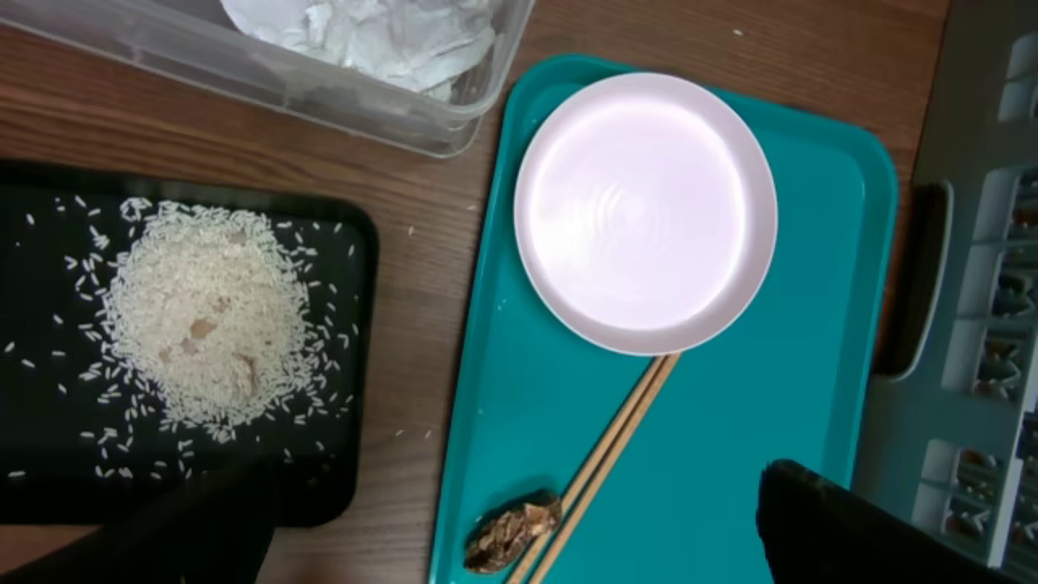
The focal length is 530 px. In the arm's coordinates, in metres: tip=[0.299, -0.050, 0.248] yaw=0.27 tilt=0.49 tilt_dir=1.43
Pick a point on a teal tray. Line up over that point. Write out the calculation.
Teal tray: pixel (758, 403)
Where the gripper would land: (436, 339)
Offset right in the image: about 0.237 m
Offset up in the image: about -0.048 m
Image right, in the arm's axes = (cos(yaw), sin(yaw)) = (cos(0.27), sin(0.27)) = (0.964, 0.267)
Image up, in the arm's axes = (-sin(yaw), cos(yaw)) = (-0.267, 0.964)
Move = offset right * image right + offset up * image up = 0.237 * (0.964, 0.267) + (-0.048) * (-0.267, 0.964) = (0.241, 0.017) m
New position = tip + move = (0.299, -0.050) + (0.241, 0.017) = (0.540, -0.033) m
Distance to move = sqrt(0.241^2 + 0.017^2) = 0.242 m
Lined up before moving (within 0.02 m)? 0.242 >= 0.02, so no
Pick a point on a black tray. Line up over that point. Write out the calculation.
Black tray: pixel (59, 495)
Where the gripper would land: (436, 339)
Offset right in the image: about -0.216 m
Offset up in the image: about -0.090 m
Image right, in the arm's axes = (cos(yaw), sin(yaw)) = (cos(0.27), sin(0.27)) = (0.964, 0.267)
Image up, in the arm's axes = (-sin(yaw), cos(yaw)) = (-0.267, 0.964)
Move = offset right * image right + offset up * image up = -0.216 * (0.964, 0.267) + (-0.090) * (-0.267, 0.964) = (-0.184, -0.144) m
New position = tip + move = (0.299, -0.050) + (-0.184, -0.144) = (0.115, -0.194) m
Distance to move = sqrt((-0.184)^2 + (-0.144)^2) = 0.234 m
Lined up before moving (within 0.02 m)? 0.234 >= 0.02, so no
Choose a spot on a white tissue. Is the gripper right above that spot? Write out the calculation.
White tissue: pixel (412, 42)
Where the gripper would land: (436, 339)
Offset right in the image: about -0.018 m
Offset up in the image: about 0.173 m
Image right, in the arm's axes = (cos(yaw), sin(yaw)) = (cos(0.27), sin(0.27)) = (0.964, 0.267)
Image up, in the arm's axes = (-sin(yaw), cos(yaw)) = (-0.267, 0.964)
Move = offset right * image right + offset up * image up = -0.018 * (0.964, 0.267) + 0.173 * (-0.267, 0.964) = (-0.064, 0.162) m
New position = tip + move = (0.299, -0.050) + (-0.064, 0.162) = (0.235, 0.112) m
Distance to move = sqrt((-0.064)^2 + 0.162^2) = 0.174 m
Lined up (within 0.02 m)? 0.174 >= 0.02, so no
